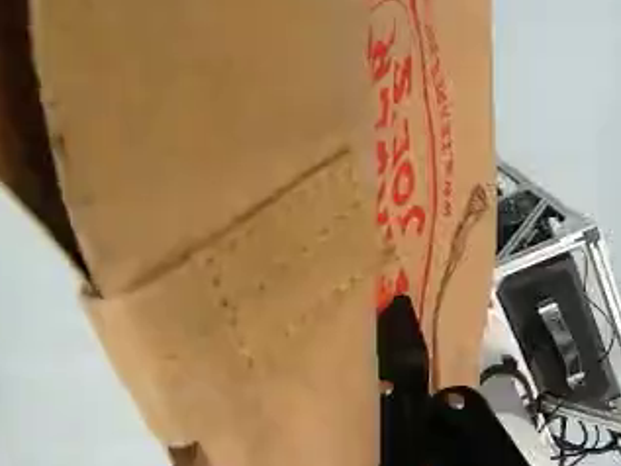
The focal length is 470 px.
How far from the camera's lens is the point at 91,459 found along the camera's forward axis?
166.9cm

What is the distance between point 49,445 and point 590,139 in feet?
6.243

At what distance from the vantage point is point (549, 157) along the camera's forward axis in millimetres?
1170

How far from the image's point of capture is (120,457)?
1.656 m

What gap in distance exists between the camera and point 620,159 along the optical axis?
3.785 ft

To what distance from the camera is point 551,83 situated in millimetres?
1099

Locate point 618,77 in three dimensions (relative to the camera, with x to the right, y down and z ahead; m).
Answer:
(0.765, -0.386, 1.078)

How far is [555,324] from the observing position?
76.4 centimetres

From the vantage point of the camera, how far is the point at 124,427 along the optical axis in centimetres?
160.6

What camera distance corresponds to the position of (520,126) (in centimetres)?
114.6

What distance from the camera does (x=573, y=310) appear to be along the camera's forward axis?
757mm

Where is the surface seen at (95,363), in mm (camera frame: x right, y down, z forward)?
(-647, 392, 1514)

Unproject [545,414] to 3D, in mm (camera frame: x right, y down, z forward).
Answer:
(417, 320, 818)
